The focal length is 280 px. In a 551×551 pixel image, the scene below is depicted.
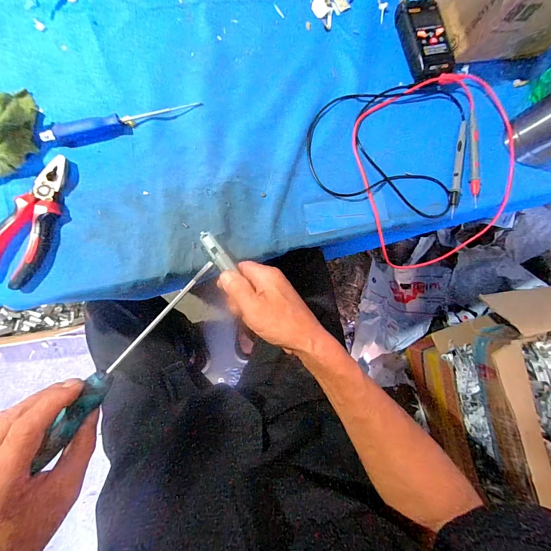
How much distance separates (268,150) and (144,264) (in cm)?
21.8

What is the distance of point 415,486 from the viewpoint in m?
0.278

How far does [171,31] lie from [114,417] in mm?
564

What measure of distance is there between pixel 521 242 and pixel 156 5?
0.979 m

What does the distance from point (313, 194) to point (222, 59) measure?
22.3 cm

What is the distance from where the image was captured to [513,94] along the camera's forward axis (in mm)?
435

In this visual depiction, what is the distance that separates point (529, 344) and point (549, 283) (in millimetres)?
205

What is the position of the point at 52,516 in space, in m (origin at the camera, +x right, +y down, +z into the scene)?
(-0.175, 0.189, 0.226)

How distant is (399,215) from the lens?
0.391 meters

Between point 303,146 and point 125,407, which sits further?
point 125,407

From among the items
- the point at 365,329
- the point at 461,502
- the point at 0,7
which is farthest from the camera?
the point at 365,329

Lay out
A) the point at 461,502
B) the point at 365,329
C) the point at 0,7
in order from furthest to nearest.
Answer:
the point at 365,329
the point at 0,7
the point at 461,502

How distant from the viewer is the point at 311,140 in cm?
38.3

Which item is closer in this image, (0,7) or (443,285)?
(0,7)

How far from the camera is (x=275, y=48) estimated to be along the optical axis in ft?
1.280

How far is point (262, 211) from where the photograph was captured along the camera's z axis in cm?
36.8

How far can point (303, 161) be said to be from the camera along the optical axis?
15.01 inches

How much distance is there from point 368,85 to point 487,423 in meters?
0.853

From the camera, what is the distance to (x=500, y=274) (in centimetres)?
85.6

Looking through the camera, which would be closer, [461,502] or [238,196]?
[461,502]

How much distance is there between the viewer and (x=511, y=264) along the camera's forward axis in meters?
0.830

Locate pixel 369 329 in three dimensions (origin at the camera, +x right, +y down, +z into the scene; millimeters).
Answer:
(299, 171, 903)

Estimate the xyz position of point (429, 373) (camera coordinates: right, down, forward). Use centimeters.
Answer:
(46.4, 29.4, 86.1)
